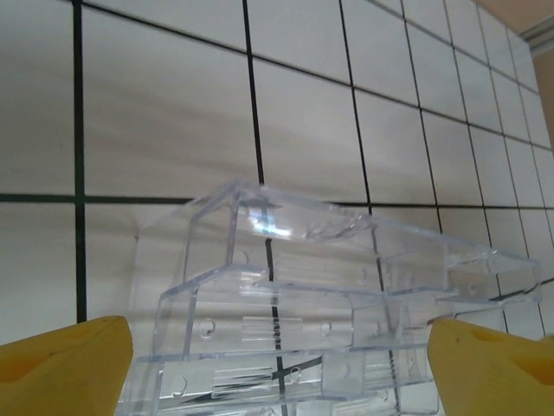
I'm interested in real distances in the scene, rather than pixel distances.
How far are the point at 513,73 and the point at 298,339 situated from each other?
55.8 centimetres

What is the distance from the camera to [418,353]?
0.271 meters

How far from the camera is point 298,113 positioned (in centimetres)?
24.1

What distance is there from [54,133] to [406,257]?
25.7 cm

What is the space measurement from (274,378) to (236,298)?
0.051m

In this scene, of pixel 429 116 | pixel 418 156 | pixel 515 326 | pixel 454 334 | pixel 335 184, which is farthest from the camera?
pixel 515 326

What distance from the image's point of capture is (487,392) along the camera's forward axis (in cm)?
7.0

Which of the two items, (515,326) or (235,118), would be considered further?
(515,326)

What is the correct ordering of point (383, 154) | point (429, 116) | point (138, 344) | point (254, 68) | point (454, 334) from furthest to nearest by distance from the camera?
point (429, 116)
point (383, 154)
point (254, 68)
point (138, 344)
point (454, 334)

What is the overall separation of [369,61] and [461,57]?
199 mm

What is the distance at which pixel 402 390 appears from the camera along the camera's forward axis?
0.253 meters

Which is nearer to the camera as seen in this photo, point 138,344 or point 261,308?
point 138,344

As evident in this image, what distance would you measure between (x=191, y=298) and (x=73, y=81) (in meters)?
0.119

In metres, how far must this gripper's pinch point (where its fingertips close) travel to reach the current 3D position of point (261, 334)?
0.106

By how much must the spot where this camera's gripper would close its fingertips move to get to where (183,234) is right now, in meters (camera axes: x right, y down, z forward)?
(-0.049, -0.022, 0.084)

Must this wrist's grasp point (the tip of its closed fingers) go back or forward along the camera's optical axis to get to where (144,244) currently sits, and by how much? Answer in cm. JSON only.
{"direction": "forward", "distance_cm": 7.2}

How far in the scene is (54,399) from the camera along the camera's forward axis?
0.064 metres

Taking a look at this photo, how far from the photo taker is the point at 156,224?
0.171 metres

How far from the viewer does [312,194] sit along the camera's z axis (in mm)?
236

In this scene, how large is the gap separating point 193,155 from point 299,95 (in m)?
0.098

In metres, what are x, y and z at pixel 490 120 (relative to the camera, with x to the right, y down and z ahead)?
(0.279, -0.117, 0.441)

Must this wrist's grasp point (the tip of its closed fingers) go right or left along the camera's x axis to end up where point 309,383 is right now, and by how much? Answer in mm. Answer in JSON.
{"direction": "right", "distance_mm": 19}

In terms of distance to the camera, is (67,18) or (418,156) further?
(418,156)

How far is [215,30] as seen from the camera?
8.37 inches

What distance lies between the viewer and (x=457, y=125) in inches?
15.03

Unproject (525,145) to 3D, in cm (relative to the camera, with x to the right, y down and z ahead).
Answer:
(37.1, -9.6, 50.2)

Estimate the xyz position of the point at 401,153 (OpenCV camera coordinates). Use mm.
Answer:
(113, -50, 307)
